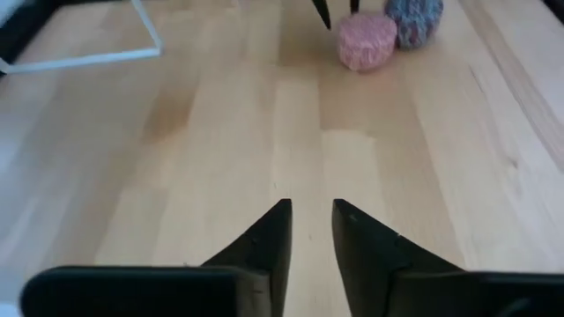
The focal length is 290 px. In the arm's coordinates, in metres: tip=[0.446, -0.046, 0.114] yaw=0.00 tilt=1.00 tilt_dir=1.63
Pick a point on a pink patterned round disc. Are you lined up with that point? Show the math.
Pink patterned round disc: pixel (367, 30)
Where the gripper would land if lowered vertically: (314, 287)
Error right in the image ~ 0.070 m
Error up in the image ~ 0.239 m
Image right, in the arm's axes = (cos(yaw), sin(yaw)) = (cos(0.00), sin(0.00)) = (1.000, 0.000)
Image up, in the arm's axes = (-sin(yaw), cos(yaw)) = (0.000, 1.000)
Move = error right * image right + error up * image up = 0.070 * (1.000, 0.000) + 0.239 * (0.000, 1.000) = (0.070, 0.239) m
Goal = tip + move = (0.446, -0.046) + (0.070, 0.239) = (0.516, 0.193) m
Distance to move = sqrt(0.070**2 + 0.239**2) = 0.249 m
Lined up (within 0.02 m)? 0.249 >= 0.02, so no
